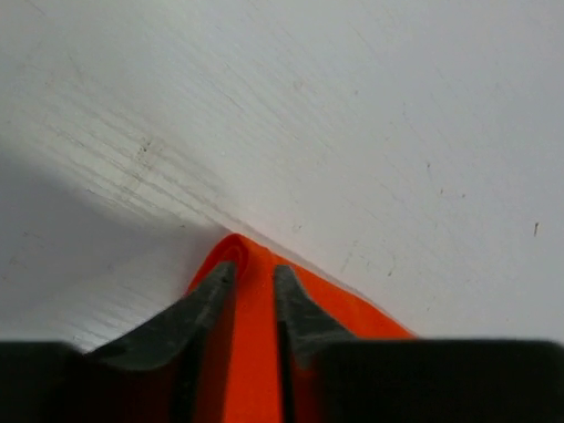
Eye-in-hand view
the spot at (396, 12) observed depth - 20.6 centimeters.
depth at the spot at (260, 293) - 18.1 centimeters.
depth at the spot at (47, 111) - 13.4 centimeters.
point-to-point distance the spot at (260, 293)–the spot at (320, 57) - 10.3 centimeters.
